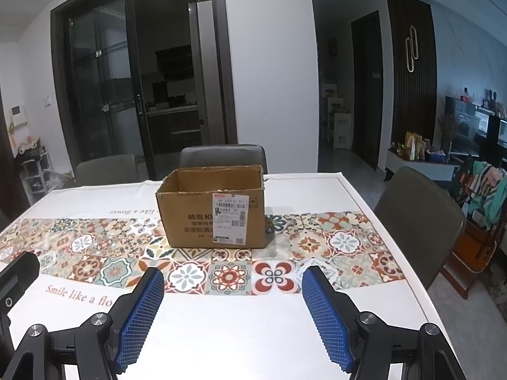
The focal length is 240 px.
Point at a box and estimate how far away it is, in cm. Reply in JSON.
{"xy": [201, 203], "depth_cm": 50.0}
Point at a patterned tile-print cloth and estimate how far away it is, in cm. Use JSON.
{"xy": [112, 253], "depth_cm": 57.0}
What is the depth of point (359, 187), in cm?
234.6
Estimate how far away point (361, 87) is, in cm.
283.9
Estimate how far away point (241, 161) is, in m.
0.953
